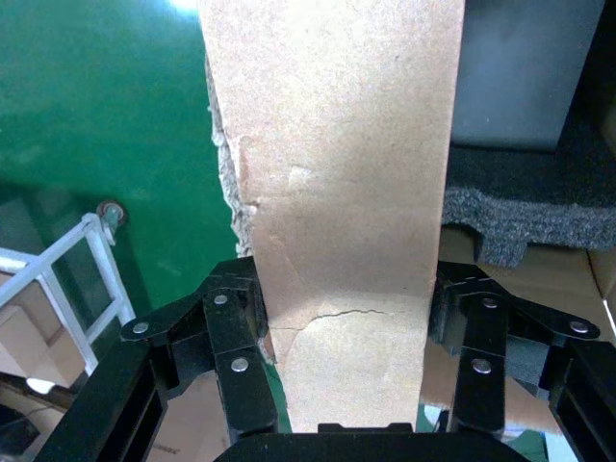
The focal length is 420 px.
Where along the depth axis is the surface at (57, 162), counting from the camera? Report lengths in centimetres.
153.1 cm.
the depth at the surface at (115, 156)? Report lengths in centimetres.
143.4 cm.
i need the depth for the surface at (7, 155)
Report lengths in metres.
1.586 m.
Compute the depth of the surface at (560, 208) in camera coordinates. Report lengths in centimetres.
34.9 cm.
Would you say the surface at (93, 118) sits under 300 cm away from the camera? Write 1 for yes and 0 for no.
1
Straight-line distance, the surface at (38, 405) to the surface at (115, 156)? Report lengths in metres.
0.989 m.
